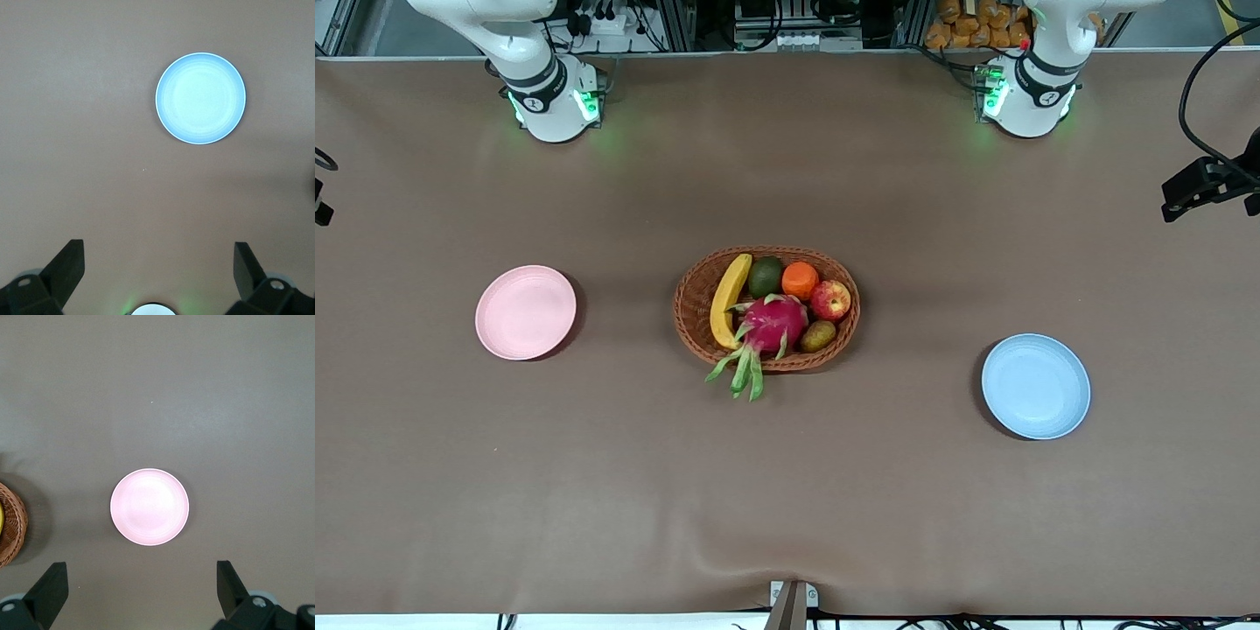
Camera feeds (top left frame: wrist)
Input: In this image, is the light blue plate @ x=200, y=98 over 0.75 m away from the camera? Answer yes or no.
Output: no
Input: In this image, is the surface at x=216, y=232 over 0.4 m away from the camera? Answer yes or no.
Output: yes
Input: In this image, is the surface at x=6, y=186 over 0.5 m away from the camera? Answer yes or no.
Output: yes
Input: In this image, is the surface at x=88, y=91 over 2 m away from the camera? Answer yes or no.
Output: no
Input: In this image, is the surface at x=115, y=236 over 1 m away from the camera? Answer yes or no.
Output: no
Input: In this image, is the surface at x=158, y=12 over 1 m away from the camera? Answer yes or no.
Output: no
